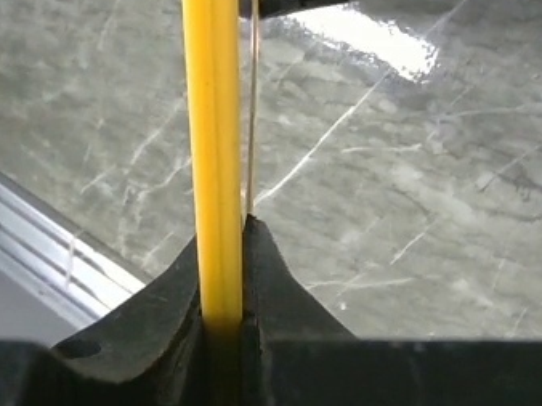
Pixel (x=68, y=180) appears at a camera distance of 48 cm.
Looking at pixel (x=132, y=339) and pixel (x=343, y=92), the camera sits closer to pixel (x=132, y=339).
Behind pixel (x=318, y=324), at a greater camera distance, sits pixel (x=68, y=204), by 41 cm.
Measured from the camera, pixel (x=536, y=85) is 29 cm away.
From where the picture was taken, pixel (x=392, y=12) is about 31 cm away.
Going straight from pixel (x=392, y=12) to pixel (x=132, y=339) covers 27 cm.
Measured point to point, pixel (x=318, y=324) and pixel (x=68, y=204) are 44 cm apart.
